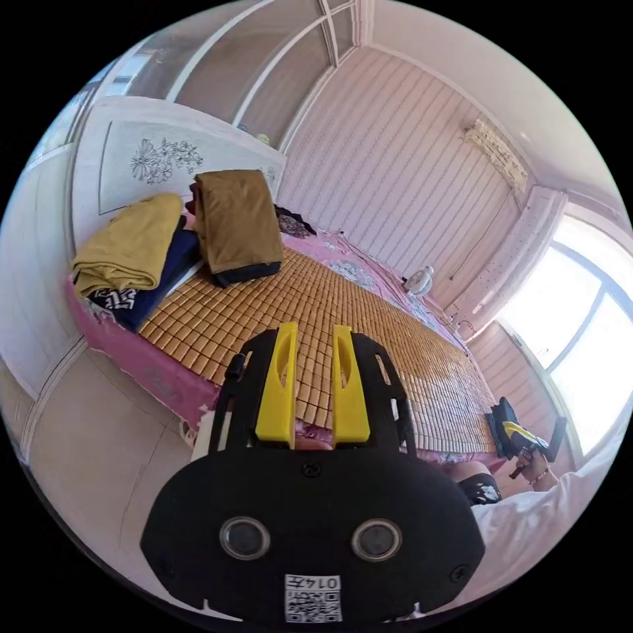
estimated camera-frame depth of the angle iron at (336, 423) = not in frame
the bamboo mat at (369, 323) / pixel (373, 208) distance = 1.6 m
